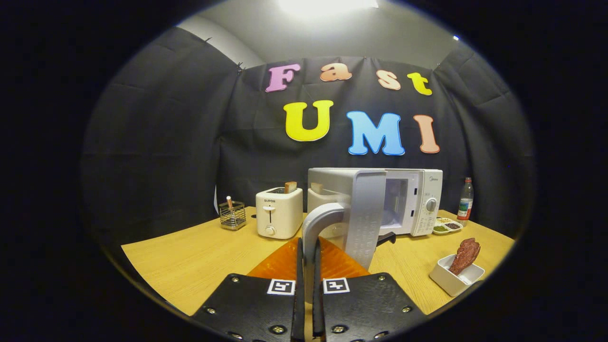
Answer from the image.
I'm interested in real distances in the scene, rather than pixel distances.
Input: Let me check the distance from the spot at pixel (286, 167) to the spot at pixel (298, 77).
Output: about 30.7 in
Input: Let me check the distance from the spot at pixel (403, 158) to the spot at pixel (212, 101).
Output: about 50.6 in
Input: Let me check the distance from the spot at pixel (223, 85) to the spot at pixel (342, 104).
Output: about 35.8 in
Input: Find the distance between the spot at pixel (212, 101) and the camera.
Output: about 31.2 in
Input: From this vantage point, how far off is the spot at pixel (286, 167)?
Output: about 35.1 in
